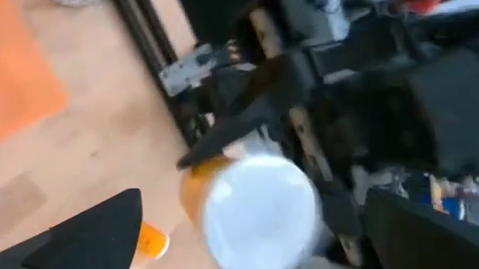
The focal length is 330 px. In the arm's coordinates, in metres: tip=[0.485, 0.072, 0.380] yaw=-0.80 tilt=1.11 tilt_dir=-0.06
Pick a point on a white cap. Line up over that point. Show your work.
White cap: pixel (260, 215)
Spot straight below the gripper: (244, 205)
Gap right in the image ≈ 0.007 m
Gap up in the image ≈ -0.003 m
Image right, in the arm's axes = (cos(yaw), sin(yaw)) = (cos(-0.80), sin(-0.80)) = (0.697, -0.717)
Image up, in the arm's axes = (-sin(yaw), cos(yaw)) = (0.717, 0.697)
Move = gap right × image right + gap up × image up = 0.007 × (0.697, -0.717) + (-0.003) × (0.717, 0.697) = (0.003, -0.007) m
Target = tip + move = (0.485, 0.072) + (0.003, -0.007) = (0.488, 0.065) m
Distance to move = √(0.003² + (-0.007)²) = 0.008 m
Lined up already (within 0.02 m)? 0.008 < 0.02, so yes
